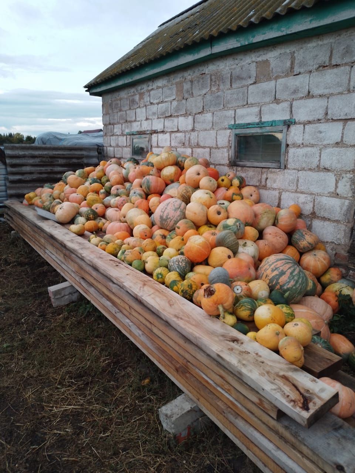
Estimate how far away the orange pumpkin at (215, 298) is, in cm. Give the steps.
Endpoints: (200, 298), (234, 298)
True span ≈ 27.1 cm
Span in pixels = 234 - 200 = 34 px
Focal length ≈ 320 px
Distance = focal length × true span / span in pixels = 320 × 27.1 / 34 = 255.1 cm
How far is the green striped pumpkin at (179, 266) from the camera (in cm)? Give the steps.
Endpoints: (169, 260), (190, 271)
True span ≈ 25.3 cm
Span in pixels = √((190 - 169)² + (271 - 260)²) = 24 px
Distance = focal length × true span / span in pixels = 320 × 25.3 / 24 = 337.3 cm
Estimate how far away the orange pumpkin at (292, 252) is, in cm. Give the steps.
Endpoints: (283, 250), (299, 260)
True span ≈ 24.3 cm
Span in pixels = √((299 - 283)² + (260 - 250)²) = 19 px
Distance = focal length × true span / span in pixels = 320 × 24.3 / 19 = 409.3 cm
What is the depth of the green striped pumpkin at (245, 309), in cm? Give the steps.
Endpoints: (245, 297), (245, 321)
True span ≈ 20.0 cm
Span in pixels = 321 - 297 = 24 px
Distance = focal length × true span / span in pixels = 320 × 20.0 / 24 = 266.7 cm
